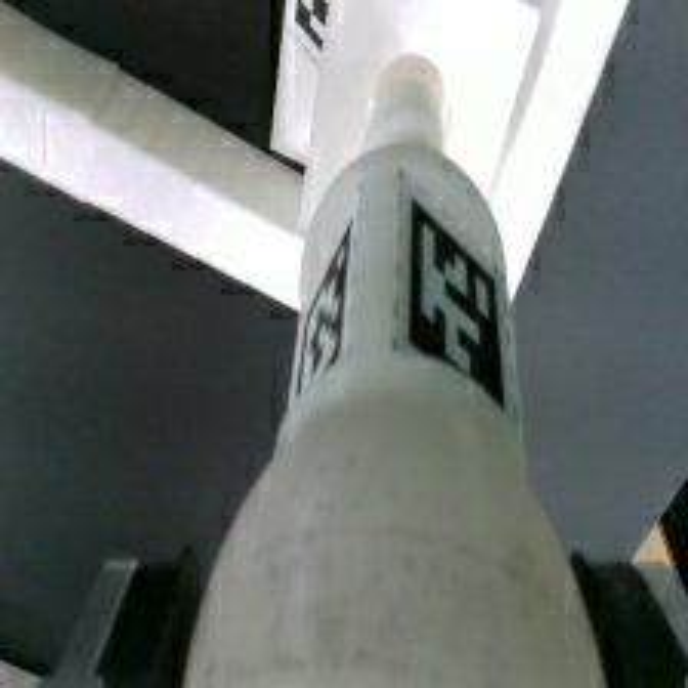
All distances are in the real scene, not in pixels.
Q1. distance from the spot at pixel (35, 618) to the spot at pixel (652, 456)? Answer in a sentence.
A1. The actual distance between the spot at pixel (35, 618) and the spot at pixel (652, 456) is close to 408 millimeters.

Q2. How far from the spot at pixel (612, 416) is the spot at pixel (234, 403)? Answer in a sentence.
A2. The real-world distance between the spot at pixel (234, 403) and the spot at pixel (612, 416) is approximately 206 millimeters.

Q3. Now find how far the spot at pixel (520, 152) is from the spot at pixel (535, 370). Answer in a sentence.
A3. Measured point to point, the spot at pixel (535, 370) and the spot at pixel (520, 152) are 95 millimeters apart.

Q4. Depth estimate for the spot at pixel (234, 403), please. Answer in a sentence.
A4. By my estimate, the spot at pixel (234, 403) is 268 millimeters from the camera.

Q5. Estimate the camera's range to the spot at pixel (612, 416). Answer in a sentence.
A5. The distance between the lens and the spot at pixel (612, 416) is 263 millimeters.

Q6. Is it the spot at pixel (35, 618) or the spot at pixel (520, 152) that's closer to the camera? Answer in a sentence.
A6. Comparing the spot at pixel (35, 618) and the spot at pixel (520, 152), the smaller distance from the camera belongs to the spot at pixel (520, 152).

